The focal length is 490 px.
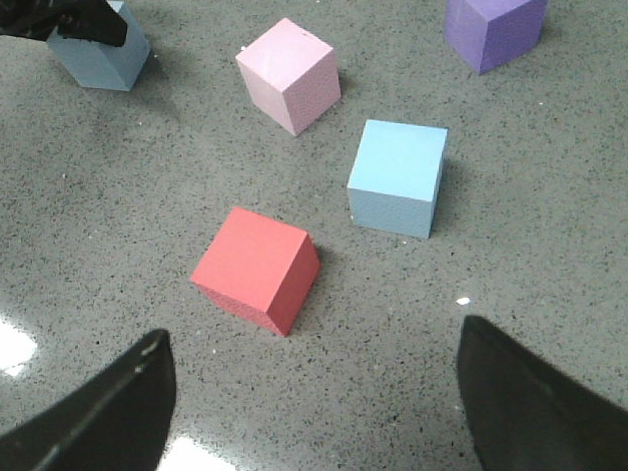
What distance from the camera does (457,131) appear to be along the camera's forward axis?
0.42m

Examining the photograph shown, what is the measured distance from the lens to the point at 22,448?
0.230 ft

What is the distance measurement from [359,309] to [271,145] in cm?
17.4

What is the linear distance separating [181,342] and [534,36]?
0.39m

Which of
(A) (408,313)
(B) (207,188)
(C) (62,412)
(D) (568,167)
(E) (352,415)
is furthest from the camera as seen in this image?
(B) (207,188)

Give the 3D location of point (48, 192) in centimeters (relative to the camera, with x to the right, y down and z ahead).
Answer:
(-24.8, -4.0, 46.3)

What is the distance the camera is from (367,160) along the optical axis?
0.35 meters

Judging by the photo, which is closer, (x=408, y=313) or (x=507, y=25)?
(x=408, y=313)

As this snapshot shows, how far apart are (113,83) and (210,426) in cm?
35.2

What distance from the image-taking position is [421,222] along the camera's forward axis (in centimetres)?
36.0

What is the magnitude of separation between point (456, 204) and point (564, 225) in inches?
3.08

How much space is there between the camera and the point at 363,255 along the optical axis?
1.259ft

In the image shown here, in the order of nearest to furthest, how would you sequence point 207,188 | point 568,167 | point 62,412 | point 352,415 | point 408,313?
point 62,412, point 352,415, point 408,313, point 568,167, point 207,188

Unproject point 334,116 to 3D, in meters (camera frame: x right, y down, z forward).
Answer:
(0.018, -0.109, 0.450)

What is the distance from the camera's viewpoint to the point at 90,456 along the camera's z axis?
2.94 inches

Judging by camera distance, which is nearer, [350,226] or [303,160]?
[350,226]

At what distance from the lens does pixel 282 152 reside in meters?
0.44

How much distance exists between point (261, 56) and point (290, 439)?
0.980 feet

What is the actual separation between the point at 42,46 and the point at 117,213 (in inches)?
10.59

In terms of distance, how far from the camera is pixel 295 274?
1.110 ft

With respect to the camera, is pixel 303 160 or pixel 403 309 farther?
pixel 303 160

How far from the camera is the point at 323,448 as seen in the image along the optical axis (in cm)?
32.8

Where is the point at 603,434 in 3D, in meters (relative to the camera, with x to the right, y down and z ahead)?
(0.040, 0.027, 0.069)
